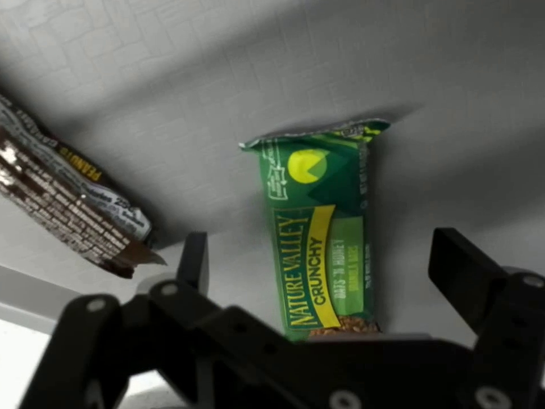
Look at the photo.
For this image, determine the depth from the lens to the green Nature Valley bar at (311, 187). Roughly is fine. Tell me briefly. Roughly 16 centimetres.
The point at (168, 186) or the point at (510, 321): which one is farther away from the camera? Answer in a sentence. That would be the point at (168, 186).
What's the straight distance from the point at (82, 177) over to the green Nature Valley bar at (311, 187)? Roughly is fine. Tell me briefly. Approximately 9 centimetres.
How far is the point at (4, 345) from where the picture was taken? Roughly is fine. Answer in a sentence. I'd estimate 23 centimetres.
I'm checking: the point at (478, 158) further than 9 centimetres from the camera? Yep
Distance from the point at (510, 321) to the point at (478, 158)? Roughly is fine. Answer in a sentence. I'd say 10 centimetres.
